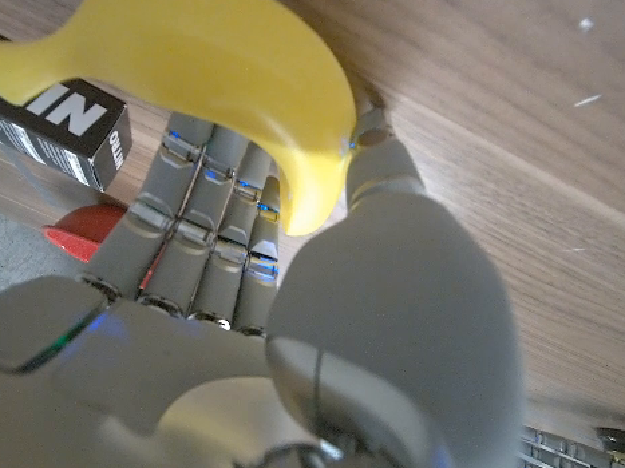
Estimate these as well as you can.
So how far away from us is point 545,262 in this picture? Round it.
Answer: 0.20 meters
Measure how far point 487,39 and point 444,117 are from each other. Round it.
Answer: 0.03 meters
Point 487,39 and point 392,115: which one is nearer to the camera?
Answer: point 487,39
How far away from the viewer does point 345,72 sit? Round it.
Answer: 0.13 meters
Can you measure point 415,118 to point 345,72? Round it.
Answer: 0.03 meters
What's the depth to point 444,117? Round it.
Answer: 0.13 meters
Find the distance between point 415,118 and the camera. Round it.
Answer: 0.14 meters
